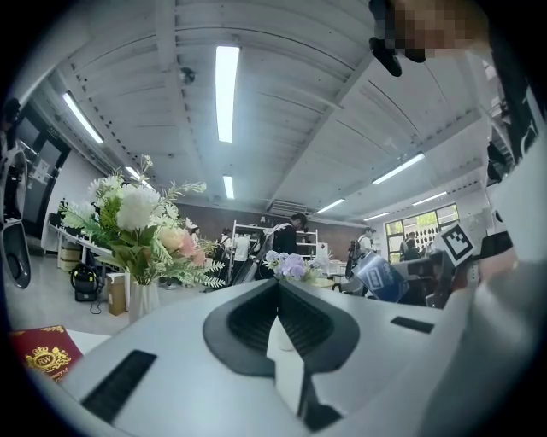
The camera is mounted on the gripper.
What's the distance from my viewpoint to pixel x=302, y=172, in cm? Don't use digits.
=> Two hundred eighty-seven centimetres.
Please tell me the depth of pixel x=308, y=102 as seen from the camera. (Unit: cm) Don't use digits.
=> One hundred thirty-four centimetres.
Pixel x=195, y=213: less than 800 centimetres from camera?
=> Yes.
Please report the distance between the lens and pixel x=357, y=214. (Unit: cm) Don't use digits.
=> Four hundred eighty-six centimetres.
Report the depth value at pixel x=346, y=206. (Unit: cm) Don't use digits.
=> Four hundred forty-seven centimetres.
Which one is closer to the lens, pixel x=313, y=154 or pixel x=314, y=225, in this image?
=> Pixel x=313, y=154.
